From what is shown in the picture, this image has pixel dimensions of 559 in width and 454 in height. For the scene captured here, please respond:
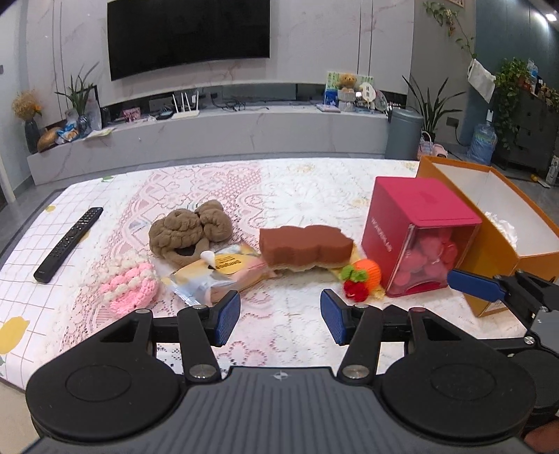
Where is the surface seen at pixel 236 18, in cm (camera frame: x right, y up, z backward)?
(-30.6, 146.4, -130.4)

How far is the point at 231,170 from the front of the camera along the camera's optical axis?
0.625 m

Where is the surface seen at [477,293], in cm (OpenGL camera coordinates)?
(15.9, -4.8, -16.6)

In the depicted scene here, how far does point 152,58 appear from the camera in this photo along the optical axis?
1.382m

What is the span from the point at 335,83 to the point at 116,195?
1.772 m

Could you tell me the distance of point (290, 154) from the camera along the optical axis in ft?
5.965

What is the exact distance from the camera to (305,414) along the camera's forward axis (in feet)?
0.164

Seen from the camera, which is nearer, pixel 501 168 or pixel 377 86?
pixel 377 86

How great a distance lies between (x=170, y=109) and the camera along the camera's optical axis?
1.709m

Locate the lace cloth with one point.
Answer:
[280,196]

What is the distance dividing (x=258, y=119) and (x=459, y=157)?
195.5cm

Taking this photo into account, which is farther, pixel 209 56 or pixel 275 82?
pixel 275 82

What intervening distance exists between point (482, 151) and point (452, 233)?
2594 millimetres

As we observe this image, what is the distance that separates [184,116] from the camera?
1604 mm

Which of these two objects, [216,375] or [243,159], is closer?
[216,375]

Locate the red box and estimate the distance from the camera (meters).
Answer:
(419, 238), 0.274 meters

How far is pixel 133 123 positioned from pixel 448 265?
6.915ft

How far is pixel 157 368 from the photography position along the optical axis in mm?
62

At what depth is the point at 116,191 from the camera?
571 millimetres
